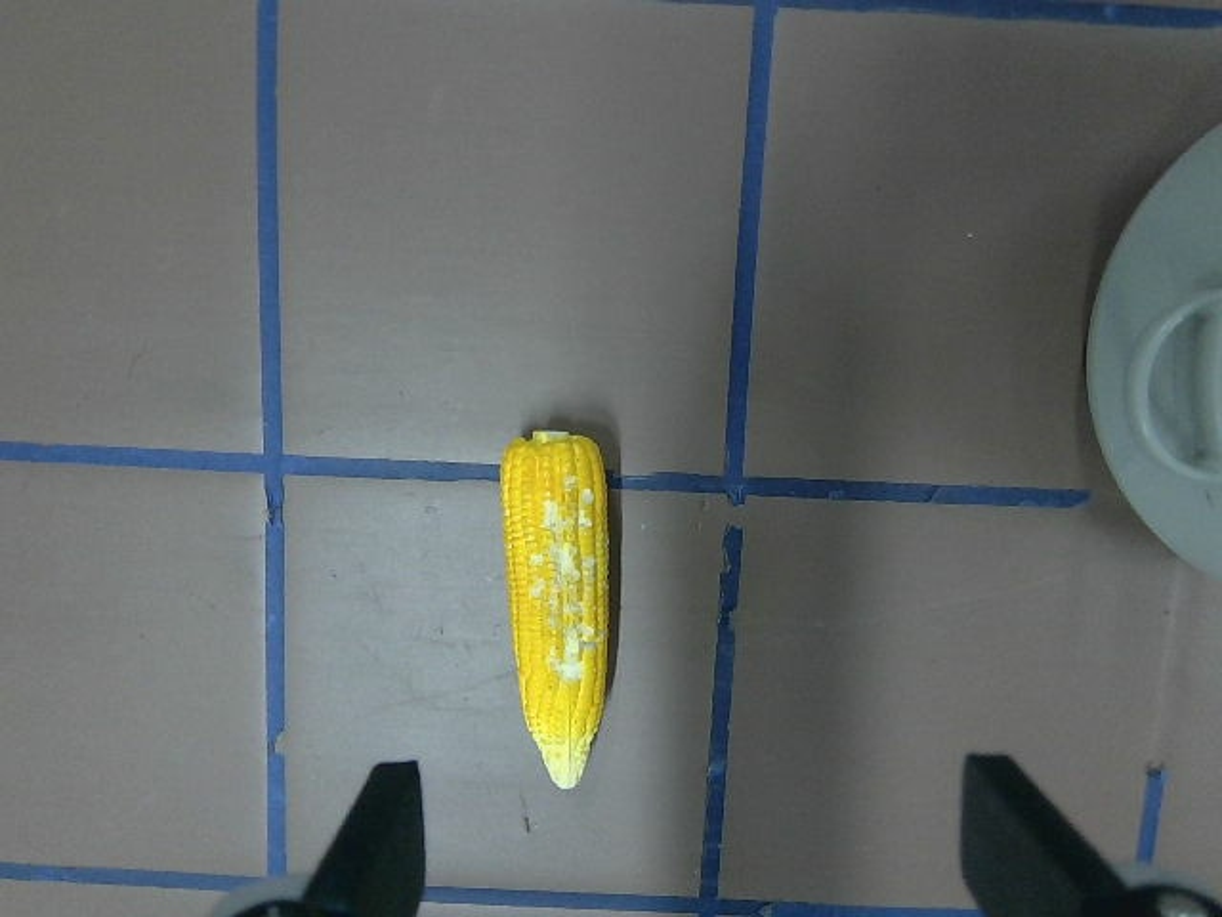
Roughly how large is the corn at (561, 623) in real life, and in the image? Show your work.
True size ≈ 18.0 cm
Endpoints: (549, 431), (572, 786)
Size in the image = √((572 - 549)² + (786 - 431)²) = 356 px
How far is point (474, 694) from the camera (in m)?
0.474
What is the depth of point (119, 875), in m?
0.491
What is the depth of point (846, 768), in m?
0.479
